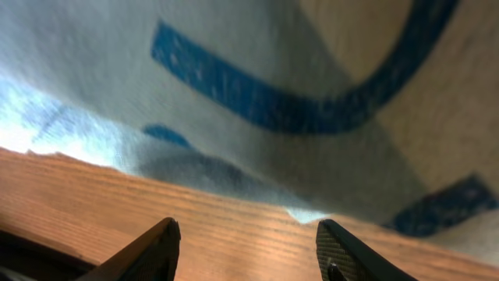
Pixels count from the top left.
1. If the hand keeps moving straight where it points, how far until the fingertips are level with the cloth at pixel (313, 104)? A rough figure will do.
Ignoring sideways offset, the cloth at pixel (313, 104) is ahead of the fingertips along the gripper's pointing direction by 2 centimeters.
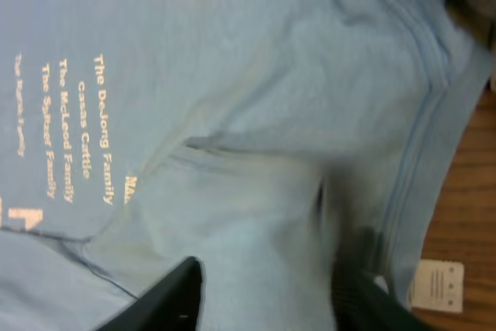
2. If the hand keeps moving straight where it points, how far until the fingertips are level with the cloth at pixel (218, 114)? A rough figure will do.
Ignoring sideways offset, the cloth at pixel (218, 114) is ahead of the fingertips along the gripper's pointing direction by 12 centimeters.
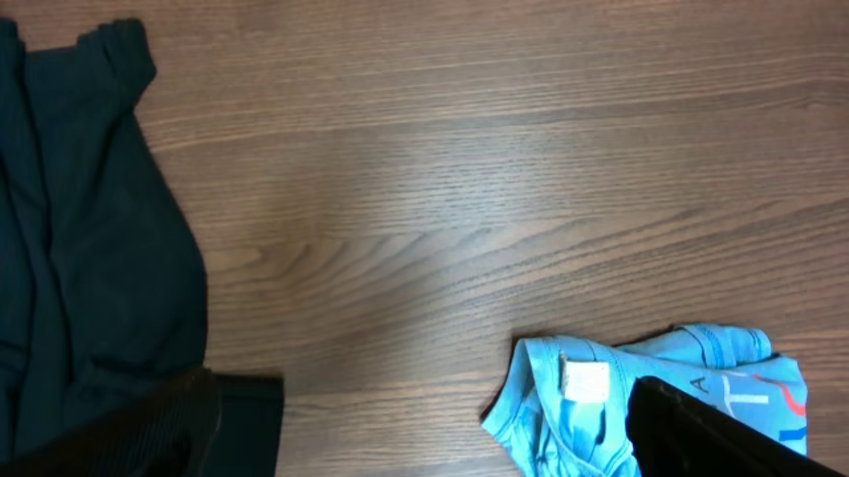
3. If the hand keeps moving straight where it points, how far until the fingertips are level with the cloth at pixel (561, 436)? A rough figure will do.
Ignoring sideways offset, the cloth at pixel (561, 436) is ahead of the fingertips along the gripper's pointing direction by 15 centimeters.
